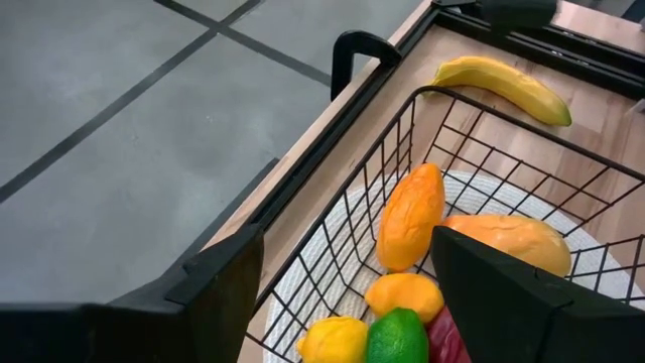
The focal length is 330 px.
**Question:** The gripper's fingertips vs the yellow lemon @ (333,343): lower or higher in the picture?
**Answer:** Higher.

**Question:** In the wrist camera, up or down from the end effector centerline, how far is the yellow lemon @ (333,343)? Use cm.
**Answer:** down 15.2

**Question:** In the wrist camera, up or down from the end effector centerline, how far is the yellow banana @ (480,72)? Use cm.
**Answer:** up 4.8

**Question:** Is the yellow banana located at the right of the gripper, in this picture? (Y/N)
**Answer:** Y.

